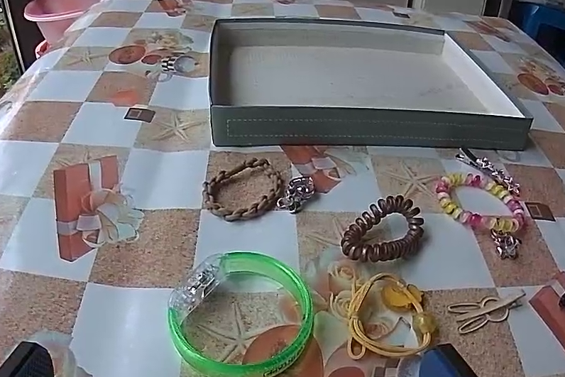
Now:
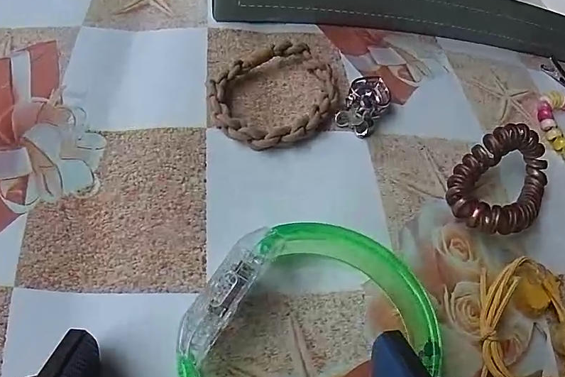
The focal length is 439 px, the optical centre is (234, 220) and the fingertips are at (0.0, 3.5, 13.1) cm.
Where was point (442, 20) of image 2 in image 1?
[369, 134]
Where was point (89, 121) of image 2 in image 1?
[135, 203]
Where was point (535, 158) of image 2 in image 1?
[413, 217]
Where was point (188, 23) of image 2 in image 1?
[198, 147]
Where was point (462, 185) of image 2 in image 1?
[351, 237]
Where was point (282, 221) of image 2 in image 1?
[231, 251]
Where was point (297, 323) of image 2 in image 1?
[237, 307]
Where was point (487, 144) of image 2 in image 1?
[372, 211]
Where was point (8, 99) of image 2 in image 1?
[87, 188]
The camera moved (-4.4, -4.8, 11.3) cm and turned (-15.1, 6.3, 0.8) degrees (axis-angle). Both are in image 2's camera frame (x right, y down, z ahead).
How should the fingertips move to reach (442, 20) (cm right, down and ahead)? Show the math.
Match in image 1: (369, 134)
Lens distortion: too large to triangulate
Depth by eye ≈ 20.2 cm
Right of the camera ≈ 11.4 cm
Down from the camera ≈ -10.9 cm
Offset = (right, down, depth) - fingertips = (11.4, -10.9, 20.2) - (0.0, 3.5, 13.1) = (11.4, -14.4, 7.1) cm
Would the fingertips close on that exact spot? no
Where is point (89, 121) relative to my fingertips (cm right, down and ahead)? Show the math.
Match in image 1: (135, 203)
Lens distortion: too large to triangulate
Depth by eye ≈ 16.3 cm
Right of the camera ≈ -5.7 cm
Down from the camera ≈ -3.9 cm
Offset = (right, down, depth) - fingertips = (-5.7, -3.9, 16.3) - (0.0, 3.5, 13.1) = (-5.7, -7.4, 3.2) cm
Would the fingertips close on that exact spot? no
